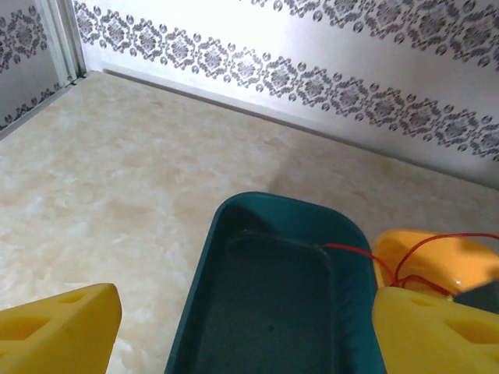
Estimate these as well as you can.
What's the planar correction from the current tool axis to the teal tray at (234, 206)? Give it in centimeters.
1.3 cm to the left, then 9.1 cm down

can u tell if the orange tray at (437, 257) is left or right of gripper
right

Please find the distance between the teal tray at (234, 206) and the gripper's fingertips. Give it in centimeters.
around 24.0 cm

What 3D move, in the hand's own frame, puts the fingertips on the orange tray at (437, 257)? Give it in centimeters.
22.6 cm to the right, then 15.9 cm down, then 22.1 cm forward

